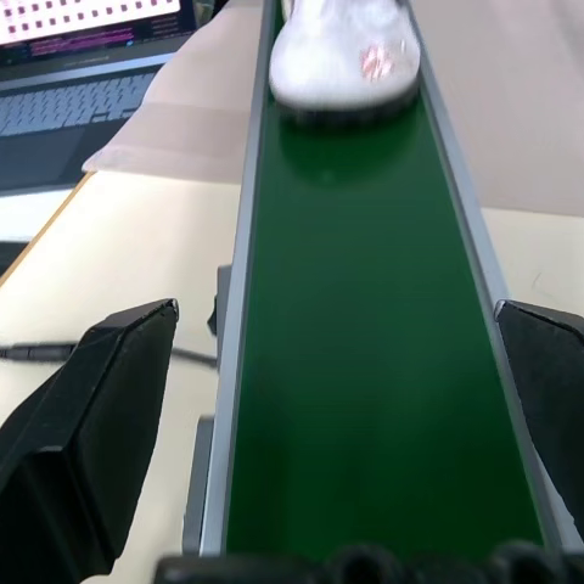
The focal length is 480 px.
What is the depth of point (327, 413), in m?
0.122
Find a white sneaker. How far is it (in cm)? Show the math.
Pixel: (346, 55)
Opposite edges: (271, 56), (419, 56)
Apparent size = 419 − 271 = 148 px
Physical size ≈ 6.1 cm
Depth = focal length × physical size / apparent size = 480 × 6.1 / 148 = 19.8 cm
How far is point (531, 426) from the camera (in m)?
0.090
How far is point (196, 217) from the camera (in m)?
0.309
